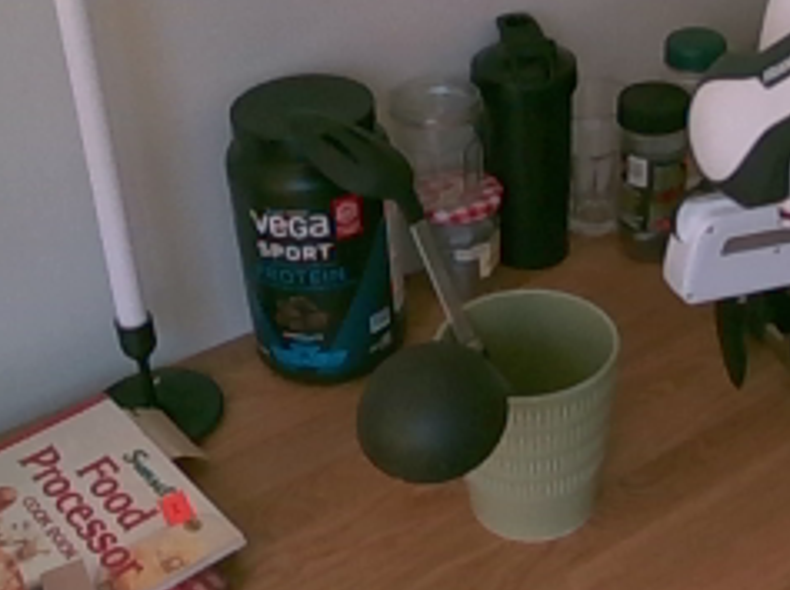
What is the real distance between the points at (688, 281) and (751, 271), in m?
0.053
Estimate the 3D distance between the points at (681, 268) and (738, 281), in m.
0.048
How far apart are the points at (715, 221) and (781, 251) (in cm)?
7.0
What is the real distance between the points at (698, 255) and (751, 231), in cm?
4.4
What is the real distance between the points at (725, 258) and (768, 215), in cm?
4.5
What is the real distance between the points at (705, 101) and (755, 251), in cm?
18.9
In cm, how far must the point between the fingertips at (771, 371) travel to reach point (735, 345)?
6.4
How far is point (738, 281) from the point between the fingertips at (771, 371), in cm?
12.2
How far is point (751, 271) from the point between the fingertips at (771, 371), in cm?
12.4
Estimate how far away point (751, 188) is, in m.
0.807
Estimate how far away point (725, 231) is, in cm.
95.4
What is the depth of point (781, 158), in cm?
78.0
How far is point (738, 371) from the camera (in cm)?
103.7
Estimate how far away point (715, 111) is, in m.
0.813
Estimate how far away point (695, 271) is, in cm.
96.2
